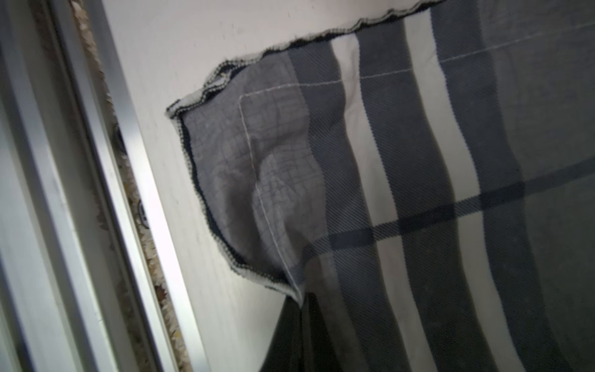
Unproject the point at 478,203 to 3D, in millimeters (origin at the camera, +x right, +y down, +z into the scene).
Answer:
(94, 9, 107)

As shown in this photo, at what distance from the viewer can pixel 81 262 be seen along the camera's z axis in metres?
0.109

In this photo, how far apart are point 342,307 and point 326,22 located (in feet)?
0.440

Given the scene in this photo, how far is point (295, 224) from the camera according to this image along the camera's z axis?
0.102m

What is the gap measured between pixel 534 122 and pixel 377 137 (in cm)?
7.9

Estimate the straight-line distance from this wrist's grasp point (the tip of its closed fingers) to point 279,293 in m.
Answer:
0.018

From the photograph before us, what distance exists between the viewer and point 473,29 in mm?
105

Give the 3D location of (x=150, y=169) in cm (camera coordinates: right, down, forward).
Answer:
(-7.9, -0.8, 11.2)

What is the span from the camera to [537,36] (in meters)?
0.104

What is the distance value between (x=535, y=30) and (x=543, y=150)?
0.056 meters

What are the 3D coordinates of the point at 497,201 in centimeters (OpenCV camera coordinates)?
(10.3, 0.8, 10.7)

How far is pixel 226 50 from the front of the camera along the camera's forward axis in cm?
10.8

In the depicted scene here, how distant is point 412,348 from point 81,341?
17.2 centimetres

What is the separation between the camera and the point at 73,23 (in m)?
0.112

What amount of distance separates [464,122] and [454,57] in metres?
0.031

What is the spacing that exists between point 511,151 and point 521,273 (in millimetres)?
58

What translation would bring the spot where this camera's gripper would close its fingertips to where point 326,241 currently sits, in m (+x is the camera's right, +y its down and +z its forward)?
(0.014, -0.024, 0.010)

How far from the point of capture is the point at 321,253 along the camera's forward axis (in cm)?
10.5

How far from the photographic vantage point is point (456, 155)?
107 mm

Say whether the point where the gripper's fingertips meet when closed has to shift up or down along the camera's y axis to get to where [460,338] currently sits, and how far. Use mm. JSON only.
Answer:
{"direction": "down", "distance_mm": 23}

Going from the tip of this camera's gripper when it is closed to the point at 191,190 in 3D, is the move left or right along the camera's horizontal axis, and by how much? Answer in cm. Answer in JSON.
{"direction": "left", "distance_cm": 5.6}

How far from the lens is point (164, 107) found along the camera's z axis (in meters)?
0.110
